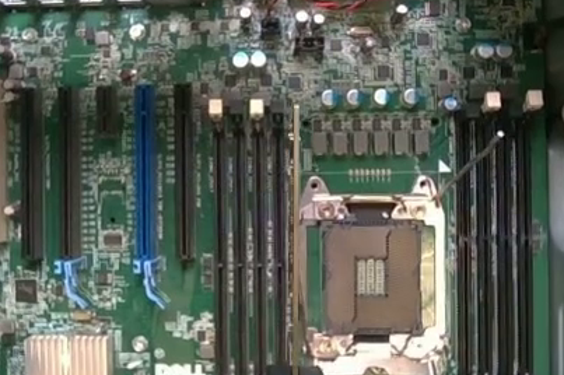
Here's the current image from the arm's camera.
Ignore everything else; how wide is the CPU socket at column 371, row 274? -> Around 0.076 metres, I'd say.
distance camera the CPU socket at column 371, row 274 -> Its depth is about 0.287 metres.
